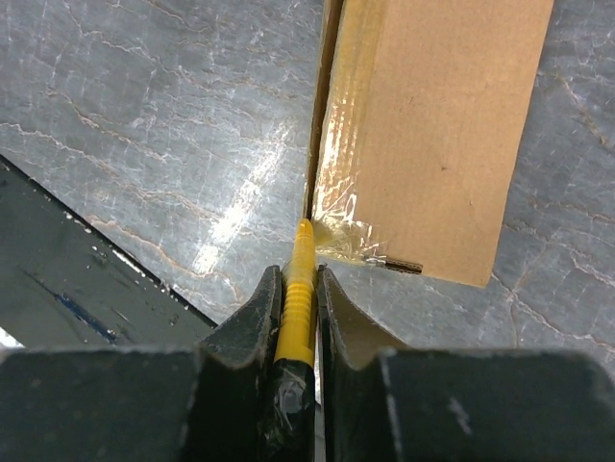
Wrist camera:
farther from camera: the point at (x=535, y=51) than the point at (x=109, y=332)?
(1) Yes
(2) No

2

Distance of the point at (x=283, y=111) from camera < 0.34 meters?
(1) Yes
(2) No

1

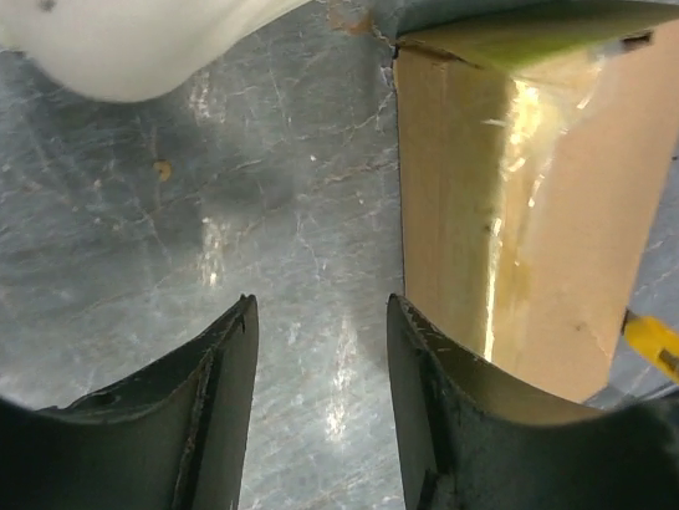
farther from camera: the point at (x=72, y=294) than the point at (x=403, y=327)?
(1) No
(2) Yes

2

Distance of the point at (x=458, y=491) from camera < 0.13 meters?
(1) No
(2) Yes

2

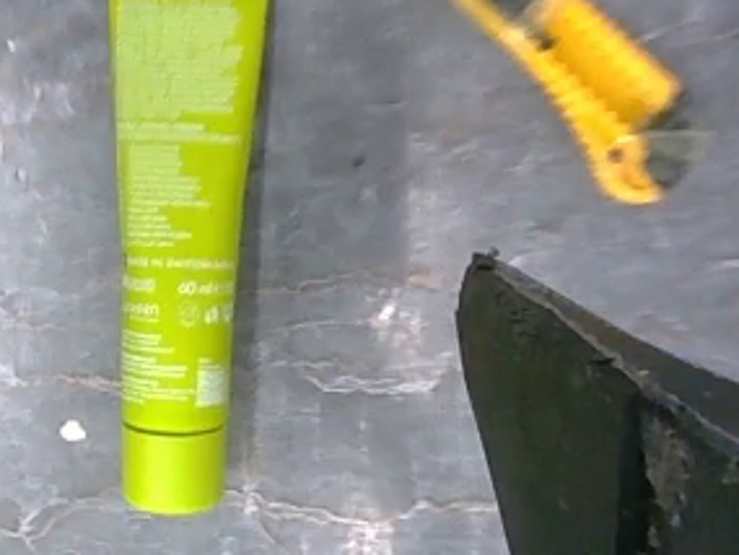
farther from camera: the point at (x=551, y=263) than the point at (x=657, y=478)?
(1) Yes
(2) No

1

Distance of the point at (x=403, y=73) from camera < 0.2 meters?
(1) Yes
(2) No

2

